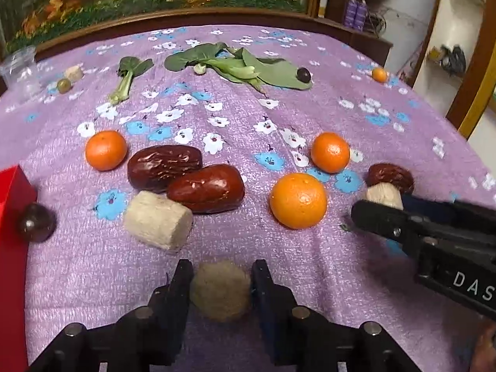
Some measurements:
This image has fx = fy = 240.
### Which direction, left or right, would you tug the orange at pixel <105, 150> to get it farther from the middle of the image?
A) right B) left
B) left

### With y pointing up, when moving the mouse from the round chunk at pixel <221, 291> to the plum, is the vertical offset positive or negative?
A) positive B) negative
A) positive

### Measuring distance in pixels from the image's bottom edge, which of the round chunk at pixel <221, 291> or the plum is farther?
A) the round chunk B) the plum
B) the plum

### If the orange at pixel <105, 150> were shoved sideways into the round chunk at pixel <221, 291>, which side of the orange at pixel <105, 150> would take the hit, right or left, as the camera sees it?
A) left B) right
B) right

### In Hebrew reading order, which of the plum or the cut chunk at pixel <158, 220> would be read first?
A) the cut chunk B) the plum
A) the cut chunk

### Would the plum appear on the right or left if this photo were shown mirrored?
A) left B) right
B) right

